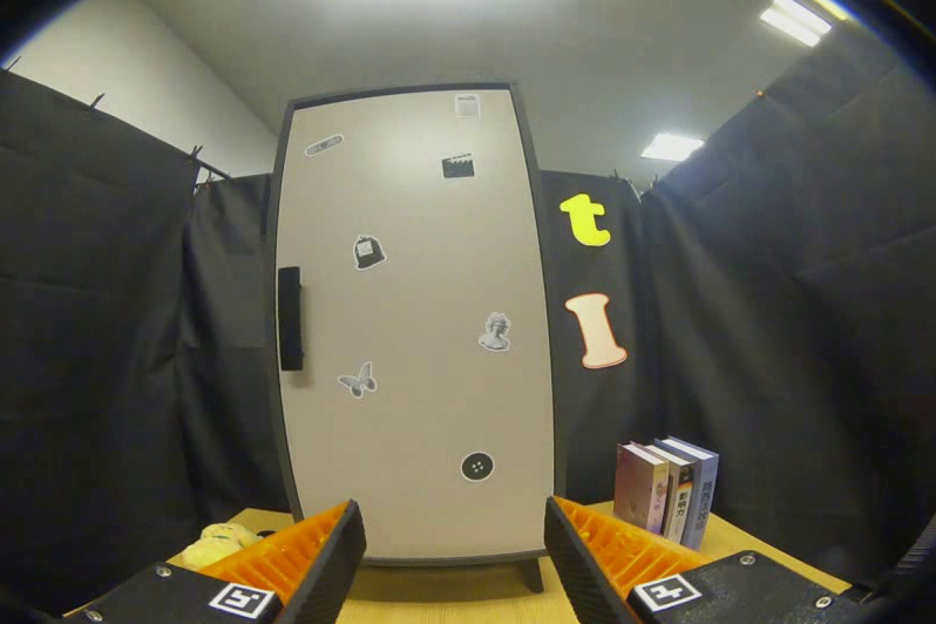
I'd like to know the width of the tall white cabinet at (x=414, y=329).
about 31.6 cm

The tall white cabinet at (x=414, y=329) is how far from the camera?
about 43.1 cm

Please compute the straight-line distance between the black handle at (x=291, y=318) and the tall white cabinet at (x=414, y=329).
about 14.6 cm

